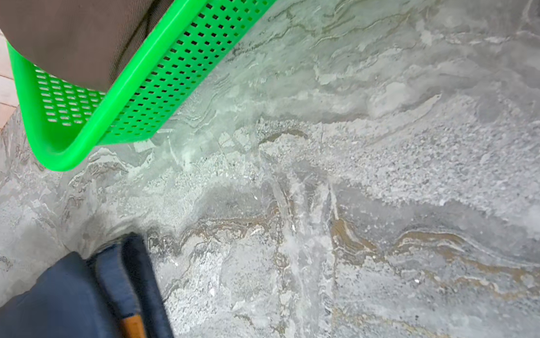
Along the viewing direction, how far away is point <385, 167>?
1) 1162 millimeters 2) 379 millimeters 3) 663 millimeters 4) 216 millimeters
4
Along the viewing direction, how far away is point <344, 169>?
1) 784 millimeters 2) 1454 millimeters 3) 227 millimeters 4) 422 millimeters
3
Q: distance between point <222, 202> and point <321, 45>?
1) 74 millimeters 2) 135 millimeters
2
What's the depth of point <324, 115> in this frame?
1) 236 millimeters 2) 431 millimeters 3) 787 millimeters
1
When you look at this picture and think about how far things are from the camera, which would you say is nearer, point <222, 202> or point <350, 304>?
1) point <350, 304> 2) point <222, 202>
1
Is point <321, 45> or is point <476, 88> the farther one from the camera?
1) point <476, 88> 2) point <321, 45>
2
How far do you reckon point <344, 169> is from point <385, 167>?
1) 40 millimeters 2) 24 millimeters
2
